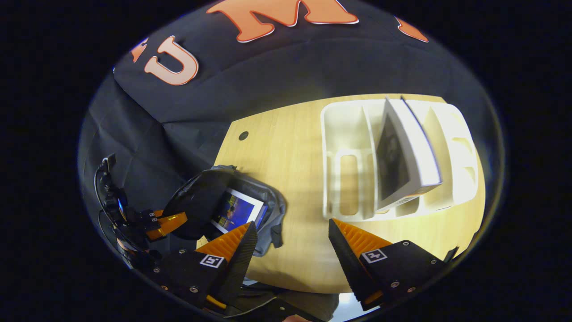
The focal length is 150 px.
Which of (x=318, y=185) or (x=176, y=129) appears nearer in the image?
(x=318, y=185)

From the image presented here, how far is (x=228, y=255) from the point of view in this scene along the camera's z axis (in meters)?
0.078

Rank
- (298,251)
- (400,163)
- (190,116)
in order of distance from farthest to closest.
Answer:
(190,116) → (298,251) → (400,163)

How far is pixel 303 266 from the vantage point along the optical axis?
0.286m

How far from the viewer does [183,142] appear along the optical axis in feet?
2.608

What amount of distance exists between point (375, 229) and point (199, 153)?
1.055 metres

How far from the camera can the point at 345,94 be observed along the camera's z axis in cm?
49.0

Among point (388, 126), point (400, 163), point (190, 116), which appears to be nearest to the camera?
point (400, 163)

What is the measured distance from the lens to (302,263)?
293mm

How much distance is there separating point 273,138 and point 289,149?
0.102 m

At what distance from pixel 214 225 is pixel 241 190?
183mm

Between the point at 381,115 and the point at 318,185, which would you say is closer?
the point at 381,115

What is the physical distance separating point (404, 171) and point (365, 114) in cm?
15.8

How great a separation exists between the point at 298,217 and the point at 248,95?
560mm

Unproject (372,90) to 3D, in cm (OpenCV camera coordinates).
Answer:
(34.7, -33.8, 43.1)

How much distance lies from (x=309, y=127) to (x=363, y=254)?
1.615 ft

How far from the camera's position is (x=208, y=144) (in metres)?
0.852

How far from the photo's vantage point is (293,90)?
1.664 feet

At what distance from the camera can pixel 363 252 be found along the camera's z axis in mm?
73

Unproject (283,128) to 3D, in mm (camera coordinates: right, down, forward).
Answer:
(-12, -163, 559)

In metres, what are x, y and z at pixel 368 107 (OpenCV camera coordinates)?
(0.162, -0.128, 0.232)

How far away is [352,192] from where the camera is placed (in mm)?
329

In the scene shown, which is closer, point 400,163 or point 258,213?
point 400,163
